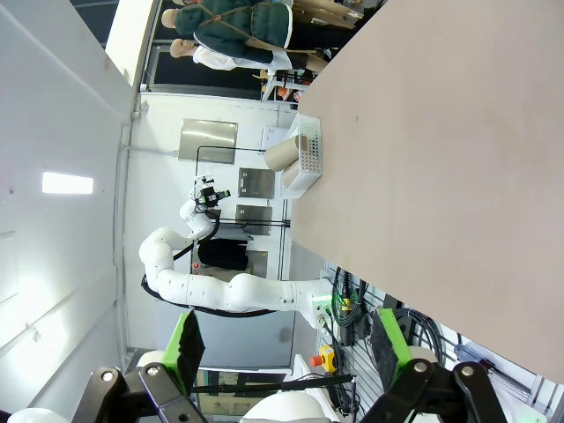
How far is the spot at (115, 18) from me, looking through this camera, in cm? 330.4 cm.
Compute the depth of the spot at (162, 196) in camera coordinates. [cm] 415.3 cm.
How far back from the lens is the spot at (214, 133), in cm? 419.6 cm.
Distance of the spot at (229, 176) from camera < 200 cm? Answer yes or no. No.
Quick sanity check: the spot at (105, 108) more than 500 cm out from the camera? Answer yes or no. No.
